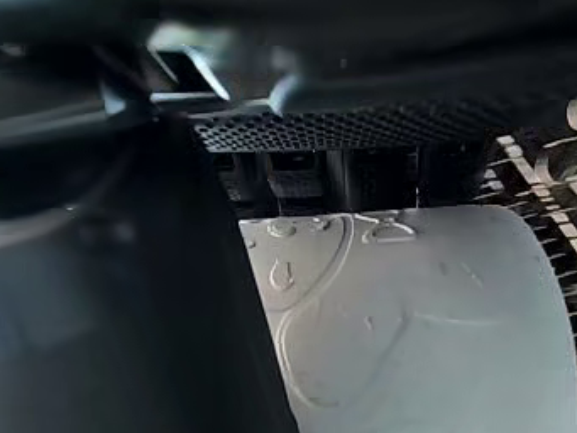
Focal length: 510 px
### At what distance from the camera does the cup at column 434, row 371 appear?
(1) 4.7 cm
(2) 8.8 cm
2

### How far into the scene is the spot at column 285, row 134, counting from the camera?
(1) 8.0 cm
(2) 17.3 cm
1

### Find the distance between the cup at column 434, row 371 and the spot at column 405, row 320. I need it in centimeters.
1.1 cm

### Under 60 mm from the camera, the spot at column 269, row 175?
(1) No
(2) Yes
1

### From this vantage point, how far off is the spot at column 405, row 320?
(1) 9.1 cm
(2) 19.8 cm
1

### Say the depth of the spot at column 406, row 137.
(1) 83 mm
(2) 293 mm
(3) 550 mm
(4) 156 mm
1

